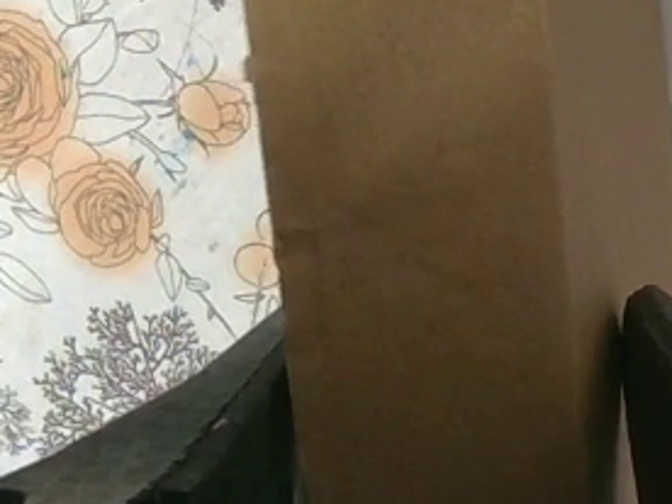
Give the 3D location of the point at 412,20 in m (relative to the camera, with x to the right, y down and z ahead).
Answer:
(0.008, -0.023, 0.103)

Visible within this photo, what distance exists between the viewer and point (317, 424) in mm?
112

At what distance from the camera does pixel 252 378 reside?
0.108 metres

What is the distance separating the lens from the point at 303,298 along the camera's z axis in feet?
0.362

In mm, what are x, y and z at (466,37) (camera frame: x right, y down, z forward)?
(13, -21, 103)

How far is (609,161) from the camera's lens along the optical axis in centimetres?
13.6

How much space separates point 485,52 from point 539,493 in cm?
4.6

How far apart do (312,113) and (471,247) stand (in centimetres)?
2.1

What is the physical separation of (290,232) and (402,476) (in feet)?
0.092

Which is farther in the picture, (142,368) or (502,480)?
(142,368)

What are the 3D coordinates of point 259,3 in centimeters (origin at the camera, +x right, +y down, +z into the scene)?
(-0.7, -2.5, 10.5)

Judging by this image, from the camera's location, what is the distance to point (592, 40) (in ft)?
0.423

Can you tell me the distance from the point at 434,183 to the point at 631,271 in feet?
0.186

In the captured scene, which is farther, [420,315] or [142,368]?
[142,368]

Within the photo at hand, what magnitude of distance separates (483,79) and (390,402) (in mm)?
35

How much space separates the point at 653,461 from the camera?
113 millimetres

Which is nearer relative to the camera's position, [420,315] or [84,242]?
[420,315]

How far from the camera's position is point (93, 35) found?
0.266 metres

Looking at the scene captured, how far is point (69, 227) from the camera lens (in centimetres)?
27.9

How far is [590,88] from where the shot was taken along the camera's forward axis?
125mm

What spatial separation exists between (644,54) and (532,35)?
0.090 m
